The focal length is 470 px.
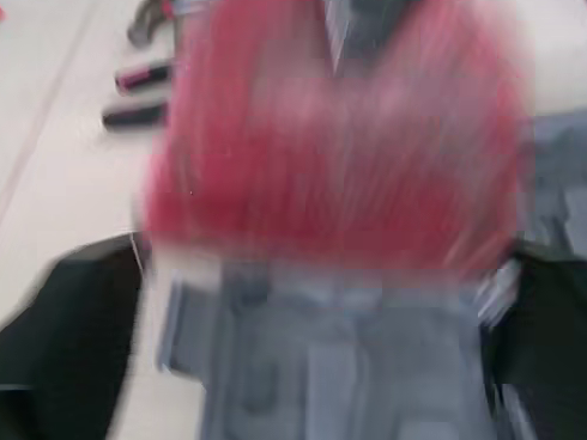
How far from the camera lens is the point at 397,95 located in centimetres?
7.6

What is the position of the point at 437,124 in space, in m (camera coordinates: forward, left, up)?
(0.077, -0.023, 0.015)

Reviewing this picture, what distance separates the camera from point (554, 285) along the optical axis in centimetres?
7.7

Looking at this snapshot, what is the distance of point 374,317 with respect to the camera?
205 millimetres

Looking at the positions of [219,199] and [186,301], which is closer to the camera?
[219,199]

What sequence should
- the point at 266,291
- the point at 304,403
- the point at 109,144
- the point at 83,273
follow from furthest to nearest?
the point at 109,144
the point at 266,291
the point at 304,403
the point at 83,273

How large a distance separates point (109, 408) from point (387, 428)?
0.436 feet

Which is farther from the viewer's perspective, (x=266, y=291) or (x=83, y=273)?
(x=266, y=291)

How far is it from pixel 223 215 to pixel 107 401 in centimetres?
3.5

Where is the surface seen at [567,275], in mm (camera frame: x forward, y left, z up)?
(77, -44, -9)

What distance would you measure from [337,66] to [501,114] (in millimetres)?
28

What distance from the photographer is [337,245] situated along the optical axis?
0.260 feet

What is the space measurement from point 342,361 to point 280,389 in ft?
0.093

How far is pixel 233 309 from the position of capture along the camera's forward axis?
0.215 meters

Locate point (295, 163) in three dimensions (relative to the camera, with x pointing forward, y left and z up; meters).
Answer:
(0.075, 0.000, 0.009)

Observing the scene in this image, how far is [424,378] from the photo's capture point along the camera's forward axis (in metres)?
0.188

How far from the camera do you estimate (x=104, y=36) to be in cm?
39.7

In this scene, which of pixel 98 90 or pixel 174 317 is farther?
pixel 98 90

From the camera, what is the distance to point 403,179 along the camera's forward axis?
0.076 meters

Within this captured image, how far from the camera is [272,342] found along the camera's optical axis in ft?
0.680

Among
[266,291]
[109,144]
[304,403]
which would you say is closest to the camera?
[304,403]
